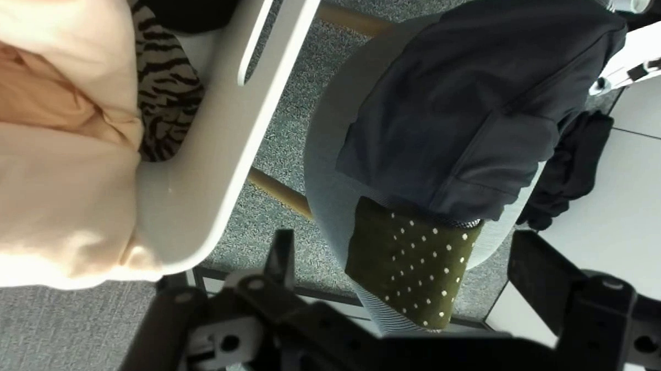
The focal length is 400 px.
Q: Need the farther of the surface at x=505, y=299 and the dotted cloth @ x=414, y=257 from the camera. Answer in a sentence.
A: The surface at x=505, y=299 is further away.
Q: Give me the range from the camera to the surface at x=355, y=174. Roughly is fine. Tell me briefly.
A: Roughly 0.33 meters from the viewpoint.
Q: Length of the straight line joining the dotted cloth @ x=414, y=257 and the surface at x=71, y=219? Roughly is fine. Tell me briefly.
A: Roughly 0.23 meters.
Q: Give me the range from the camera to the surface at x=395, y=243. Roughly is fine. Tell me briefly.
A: Depth: 0.33 meters.
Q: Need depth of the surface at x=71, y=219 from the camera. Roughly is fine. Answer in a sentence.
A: Its depth is about 0.18 meters.
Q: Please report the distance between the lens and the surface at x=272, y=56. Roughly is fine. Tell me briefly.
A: Around 0.19 meters.
